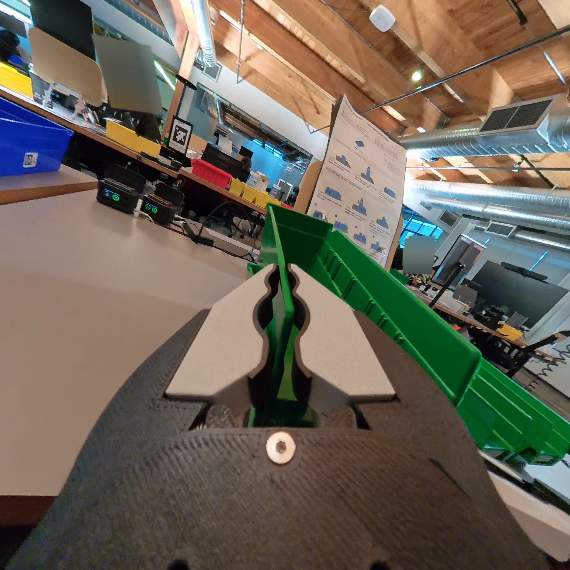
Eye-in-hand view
**Question:** depth check: the grey tabletop at (92,293) vs point (428,392), which is farther
(1) the grey tabletop at (92,293)
(2) point (428,392)
**Answer:** (1) the grey tabletop at (92,293)

**Question:** depth check: point (80,249) vs point (432,57), which is farther
(1) point (432,57)
(2) point (80,249)
**Answer:** (1) point (432,57)

**Question:** depth check: point (312,52) vs point (388,163), which is farther
(1) point (312,52)
(2) point (388,163)
**Answer:** (1) point (312,52)

**Question:** depth check: point (15,523) vs point (422,135), which is farther
(1) point (15,523)
(2) point (422,135)
**Answer:** (2) point (422,135)

